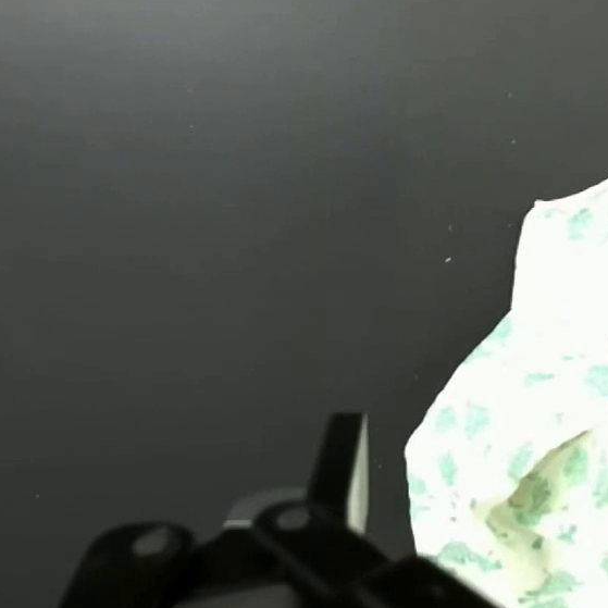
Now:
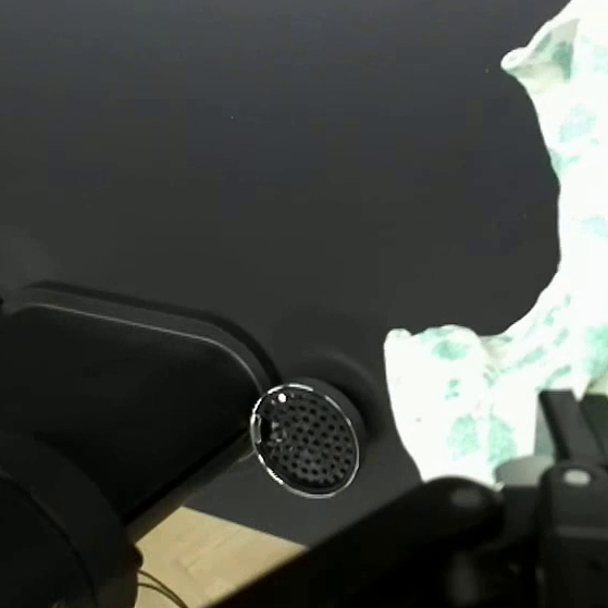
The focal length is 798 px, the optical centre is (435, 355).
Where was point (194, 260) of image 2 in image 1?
out of view
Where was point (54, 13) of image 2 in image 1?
out of view
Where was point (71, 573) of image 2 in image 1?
out of view
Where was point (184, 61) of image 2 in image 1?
out of view
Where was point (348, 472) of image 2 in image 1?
out of view
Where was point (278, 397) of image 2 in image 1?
out of view
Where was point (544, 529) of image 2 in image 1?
on the gripper
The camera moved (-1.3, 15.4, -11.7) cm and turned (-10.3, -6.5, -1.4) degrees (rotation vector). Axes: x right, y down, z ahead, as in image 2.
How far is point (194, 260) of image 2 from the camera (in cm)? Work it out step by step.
In image 1: out of view, so can't triangulate
Depth by eye ≈ 59.3 cm
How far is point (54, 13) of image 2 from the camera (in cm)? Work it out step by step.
In image 1: out of view, so can't triangulate
Depth by eye ≈ 55.6 cm
